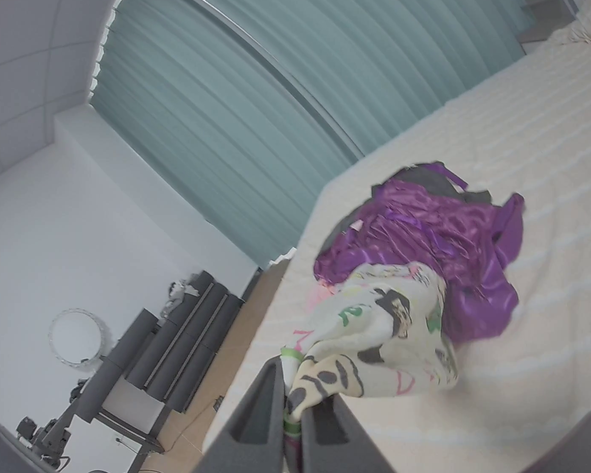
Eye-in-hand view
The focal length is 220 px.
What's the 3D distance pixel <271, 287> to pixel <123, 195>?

around 1677 millimetres

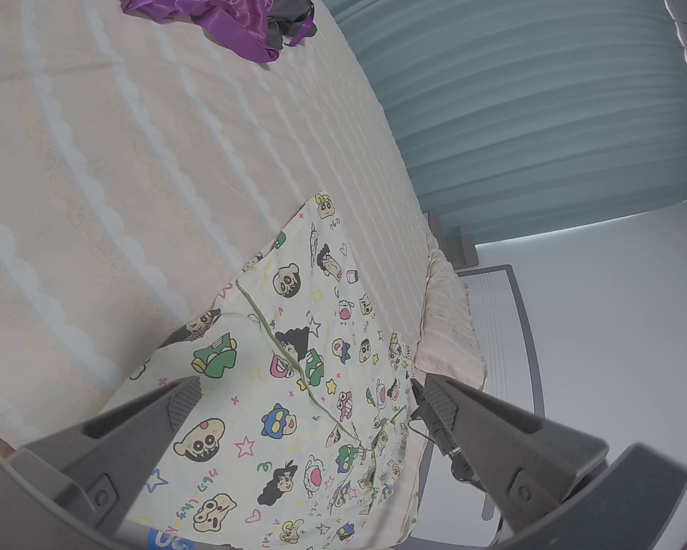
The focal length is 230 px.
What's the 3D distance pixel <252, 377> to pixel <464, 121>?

around 1588 millimetres

